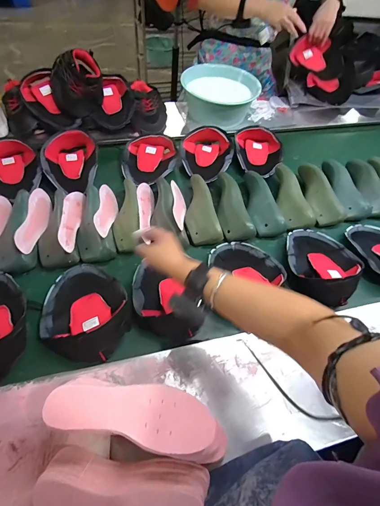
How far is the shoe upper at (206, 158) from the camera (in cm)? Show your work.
Opposite edges: (207, 126), (207, 183)
Real span ≈ 19.9 cm
Span in pixels = 183 - 126 = 57 px
Focal length ≈ 280 px
Depth = focal length · real span / span in pixels = 280 · 19.9 / 57 = 97.8 cm
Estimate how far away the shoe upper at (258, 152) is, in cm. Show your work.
Opposite edges: (263, 127), (263, 177)
Real span ≈ 18.0 cm
Span in pixels = 177 - 127 = 50 px
Depth = focal length · real span / span in pixels = 280 · 18.0 / 50 = 100.8 cm
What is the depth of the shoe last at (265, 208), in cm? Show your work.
Opposite edges: (247, 171), (274, 237)
Real span ≈ 21.8 cm
Span in pixels = √((274 - 247)² + (237 - 171)²) = 71 px
Depth = focal length · real span / span in pixels = 280 · 21.8 / 71 = 86.0 cm
